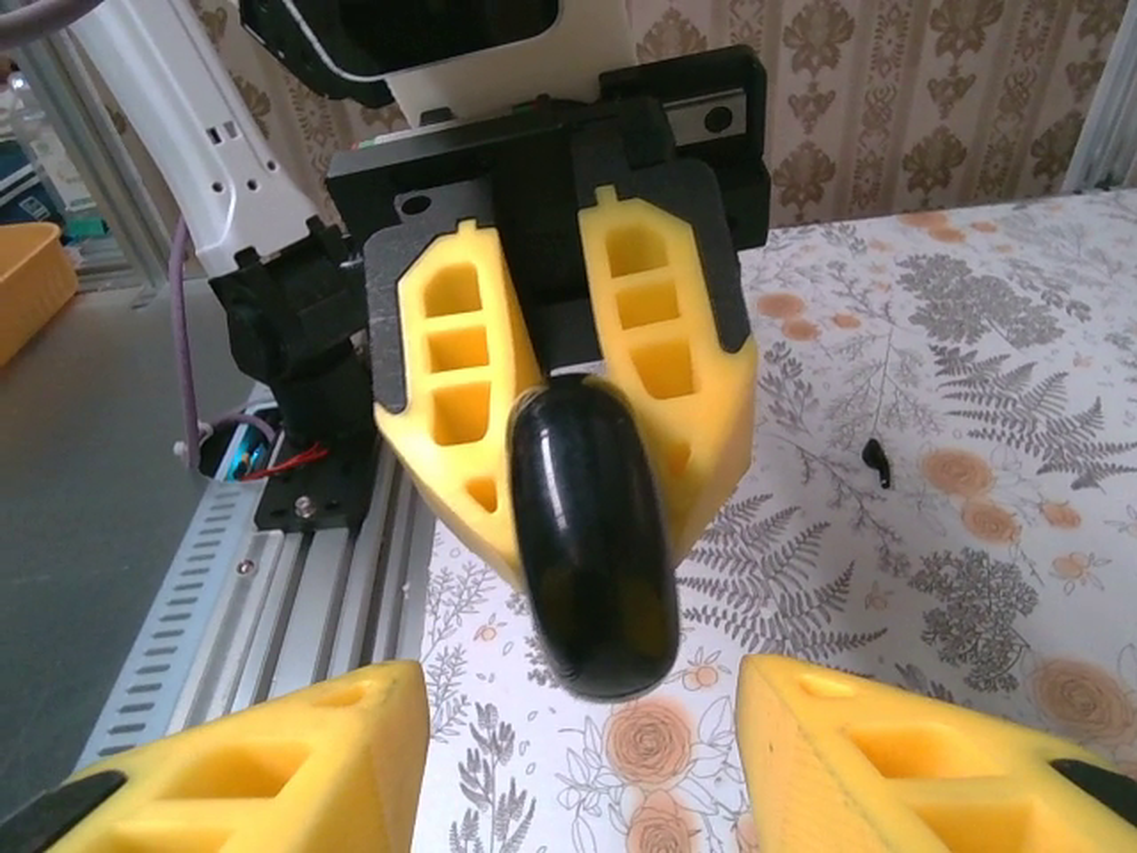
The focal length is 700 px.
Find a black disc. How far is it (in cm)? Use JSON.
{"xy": [592, 542], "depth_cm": 8.8}
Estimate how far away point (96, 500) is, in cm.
48.3
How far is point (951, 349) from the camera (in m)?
0.514
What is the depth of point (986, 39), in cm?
67.2
